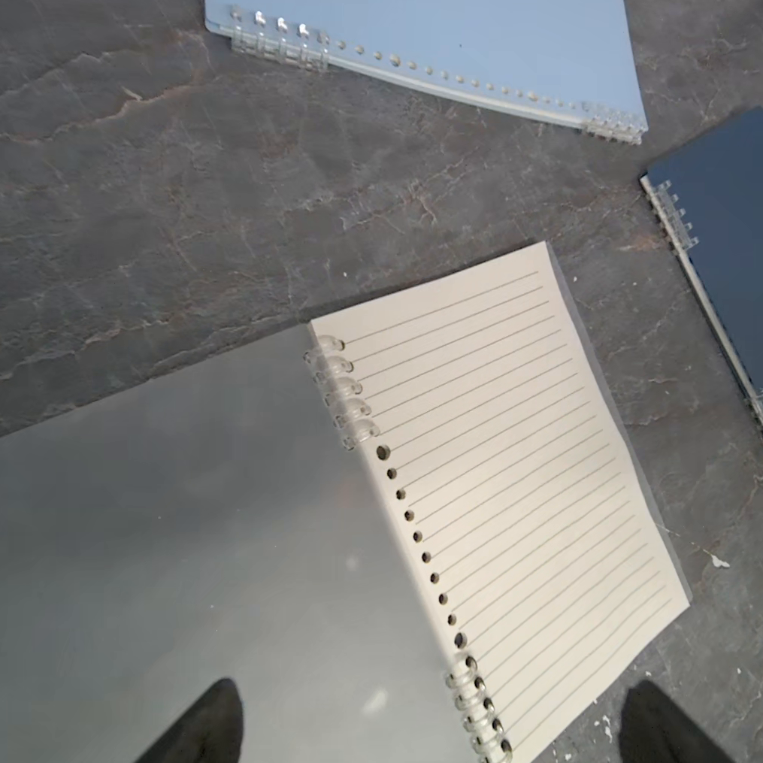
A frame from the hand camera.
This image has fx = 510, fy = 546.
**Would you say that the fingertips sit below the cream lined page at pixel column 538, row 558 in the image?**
Yes

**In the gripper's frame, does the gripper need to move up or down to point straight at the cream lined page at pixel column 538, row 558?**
Down

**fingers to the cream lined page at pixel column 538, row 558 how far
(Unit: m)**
Approx. 0.168 metres

